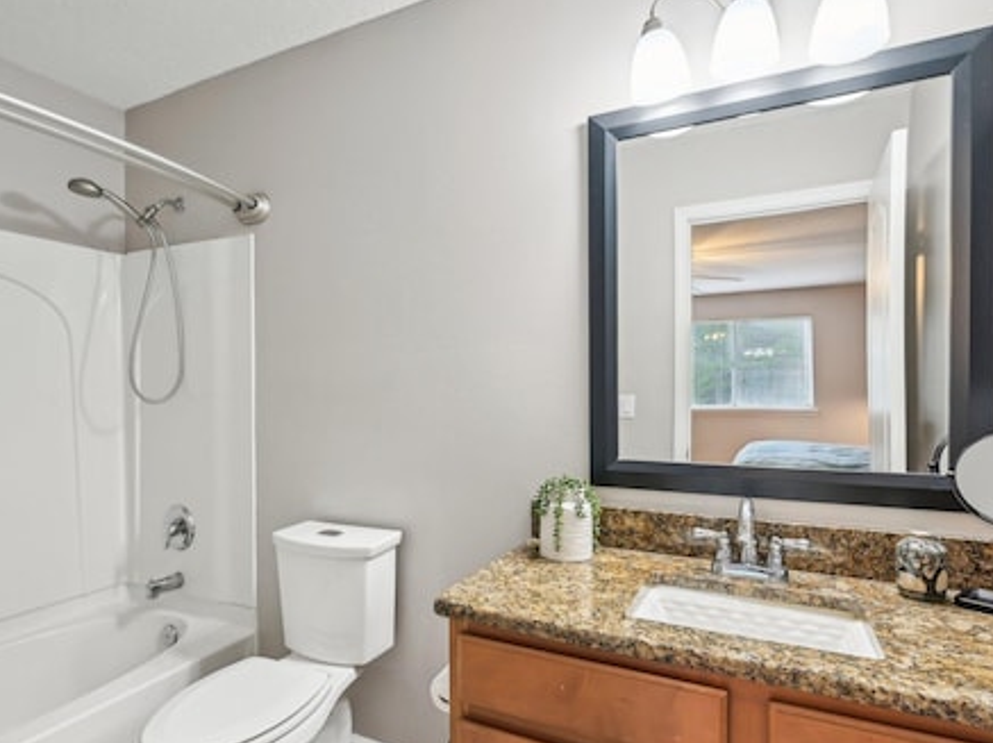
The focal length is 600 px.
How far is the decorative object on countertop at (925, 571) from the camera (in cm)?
116.7
